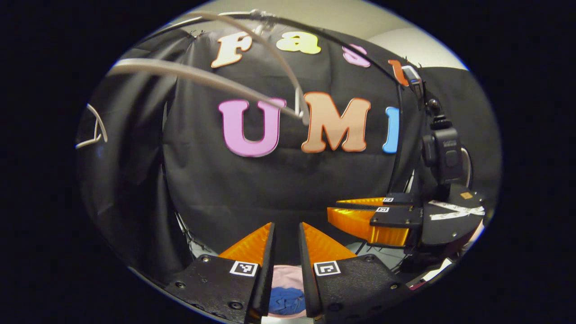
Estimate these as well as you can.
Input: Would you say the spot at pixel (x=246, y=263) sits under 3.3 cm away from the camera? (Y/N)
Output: N.
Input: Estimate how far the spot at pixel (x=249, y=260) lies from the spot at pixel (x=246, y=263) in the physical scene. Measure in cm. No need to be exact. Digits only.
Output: 1
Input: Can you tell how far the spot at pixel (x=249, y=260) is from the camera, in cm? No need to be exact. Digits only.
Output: 7
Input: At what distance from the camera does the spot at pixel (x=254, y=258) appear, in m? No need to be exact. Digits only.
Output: 0.07
